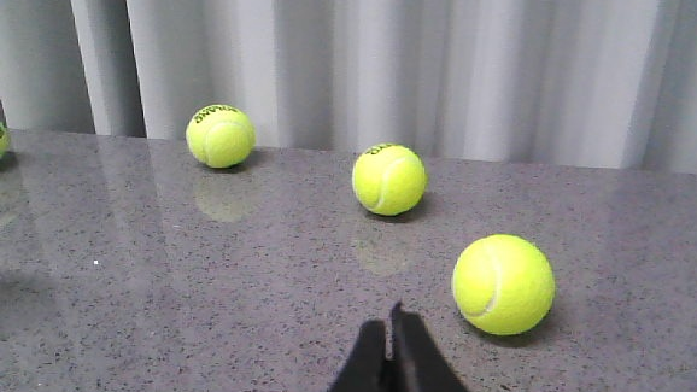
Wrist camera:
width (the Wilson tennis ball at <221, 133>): 2.7 in.
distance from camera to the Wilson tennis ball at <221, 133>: 23.7 in.
